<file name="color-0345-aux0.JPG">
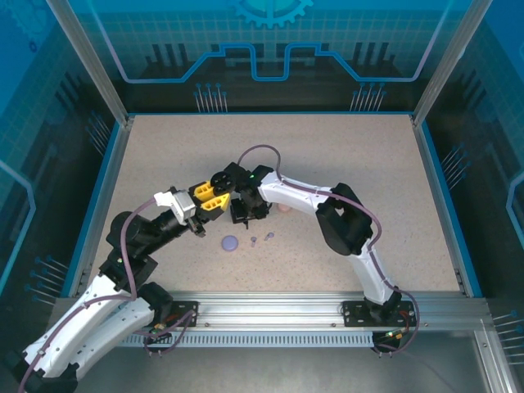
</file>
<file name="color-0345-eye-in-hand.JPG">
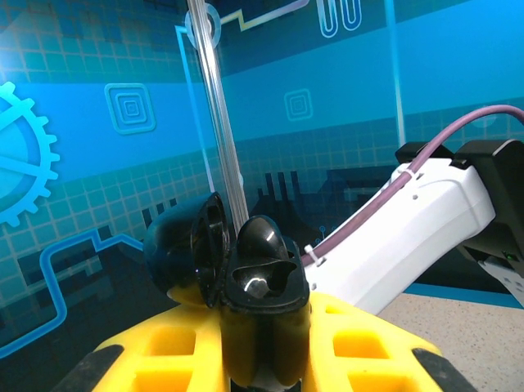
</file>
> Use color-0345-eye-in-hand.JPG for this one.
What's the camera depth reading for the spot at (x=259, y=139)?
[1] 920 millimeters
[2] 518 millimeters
1
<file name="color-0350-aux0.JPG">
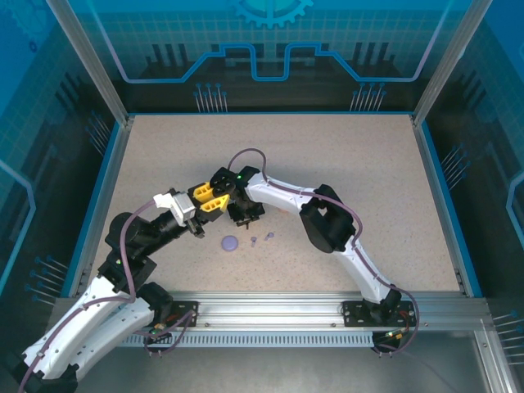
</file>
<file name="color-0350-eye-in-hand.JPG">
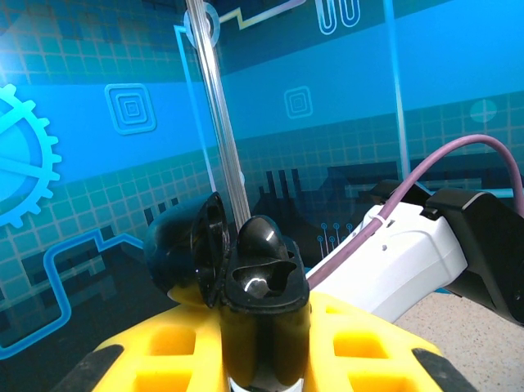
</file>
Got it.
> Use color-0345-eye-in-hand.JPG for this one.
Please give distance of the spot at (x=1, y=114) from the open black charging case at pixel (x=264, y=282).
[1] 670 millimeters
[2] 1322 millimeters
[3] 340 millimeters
1
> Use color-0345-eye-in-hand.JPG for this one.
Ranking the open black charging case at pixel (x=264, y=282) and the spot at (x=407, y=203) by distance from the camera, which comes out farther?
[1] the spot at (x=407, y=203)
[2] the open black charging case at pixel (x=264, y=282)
1
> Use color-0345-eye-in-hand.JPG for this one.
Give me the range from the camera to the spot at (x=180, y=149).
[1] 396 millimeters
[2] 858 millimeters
2
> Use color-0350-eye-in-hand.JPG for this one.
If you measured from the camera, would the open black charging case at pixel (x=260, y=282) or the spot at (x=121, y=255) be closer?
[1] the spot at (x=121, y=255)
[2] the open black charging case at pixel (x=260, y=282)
2
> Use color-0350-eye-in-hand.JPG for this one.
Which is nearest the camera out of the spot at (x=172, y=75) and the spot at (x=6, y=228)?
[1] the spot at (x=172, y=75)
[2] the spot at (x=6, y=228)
2
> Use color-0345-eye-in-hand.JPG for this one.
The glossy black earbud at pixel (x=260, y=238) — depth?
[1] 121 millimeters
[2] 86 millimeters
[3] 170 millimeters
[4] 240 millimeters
2
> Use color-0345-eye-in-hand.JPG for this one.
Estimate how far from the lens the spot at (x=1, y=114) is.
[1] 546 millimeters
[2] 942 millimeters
1
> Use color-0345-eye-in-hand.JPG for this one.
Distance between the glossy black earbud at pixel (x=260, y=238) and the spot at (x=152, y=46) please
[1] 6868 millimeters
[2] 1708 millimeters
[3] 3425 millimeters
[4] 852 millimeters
4
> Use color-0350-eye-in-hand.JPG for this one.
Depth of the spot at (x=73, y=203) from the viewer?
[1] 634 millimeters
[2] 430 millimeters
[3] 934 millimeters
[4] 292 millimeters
1
